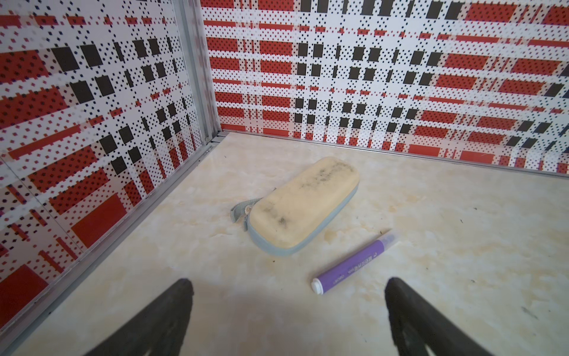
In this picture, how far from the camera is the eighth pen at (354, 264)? Around 22.0 centimetres.
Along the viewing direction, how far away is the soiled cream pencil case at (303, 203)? The soiled cream pencil case at (303, 203) sits about 23.9 centimetres away.
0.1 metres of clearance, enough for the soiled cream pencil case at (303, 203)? yes
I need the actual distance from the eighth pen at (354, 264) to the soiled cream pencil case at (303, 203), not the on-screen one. The distance is about 8.4 centimetres.
